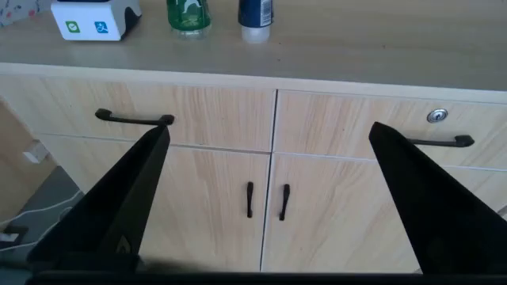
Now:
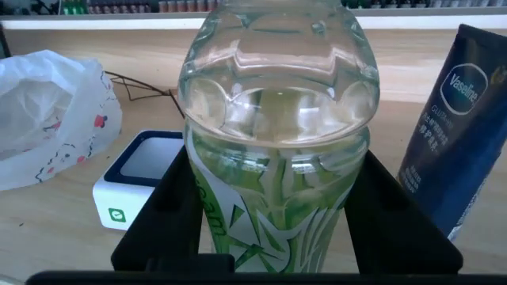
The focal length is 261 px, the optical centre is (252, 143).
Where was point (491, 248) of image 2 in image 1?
[305, 32]
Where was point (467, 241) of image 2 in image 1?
[294, 30]
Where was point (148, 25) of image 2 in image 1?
out of view
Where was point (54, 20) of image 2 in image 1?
out of view
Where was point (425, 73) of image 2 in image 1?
out of view
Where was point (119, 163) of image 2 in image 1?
out of view
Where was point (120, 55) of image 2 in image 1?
out of view
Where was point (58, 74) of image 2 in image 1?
out of view
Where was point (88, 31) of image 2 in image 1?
out of view
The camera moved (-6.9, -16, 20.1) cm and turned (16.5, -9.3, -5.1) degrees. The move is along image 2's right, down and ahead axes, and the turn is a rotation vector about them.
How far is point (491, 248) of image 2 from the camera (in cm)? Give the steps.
Same point in image 1: (305, 32)
Lens distortion: small
With the camera's turn undone = (305, 32) rotated by (-16.5, 9.3, 5.1) degrees = (352, 117)
Parallax in x = 352 - 491 = -139 px
Pixels from centre = 352 - 252 = 100 px
Depth = (focal length * move right - pixels from centre * move ahead) / parallax = (261 * (-6.9) - 100 * 20.1) / (-139) = (-1800.9 - 2010) / (-139) = -3810.9 / (-139) = 27.4 cm
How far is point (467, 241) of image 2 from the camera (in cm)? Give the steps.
Same point in image 1: (294, 30)
Lens distortion: small
With the camera's turn undone = (294, 30) rotated by (-16.5, 9.3, 5.1) degrees = (341, 114)
Parallax in y = 114 - 241 = -127 px
Pixels from centre = 114 - 143 = -29 px
Depth = (focal length * move down - pixels from centre * move ahead) / parallax = (261 * (-16) - (-29) * 20.1) / (-127) = (-4176 - (-582.9)) / (-127) = -3593.1 / (-127) = 28.3 cm
